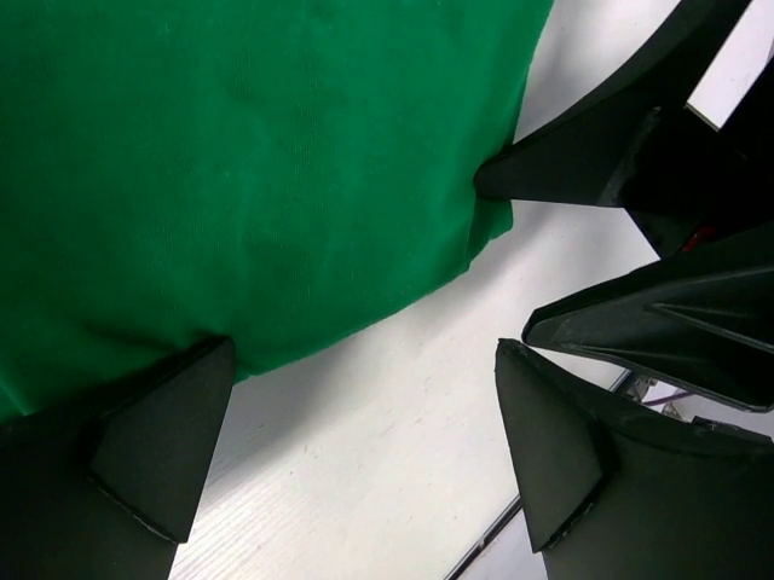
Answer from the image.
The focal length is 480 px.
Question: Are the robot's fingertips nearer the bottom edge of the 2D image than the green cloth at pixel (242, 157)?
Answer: Yes.

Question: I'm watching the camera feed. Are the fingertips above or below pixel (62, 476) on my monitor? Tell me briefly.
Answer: The fingertips appear above pixel (62, 476) in the shot.

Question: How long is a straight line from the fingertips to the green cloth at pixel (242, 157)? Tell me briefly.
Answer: Estimated at 0.066 meters.

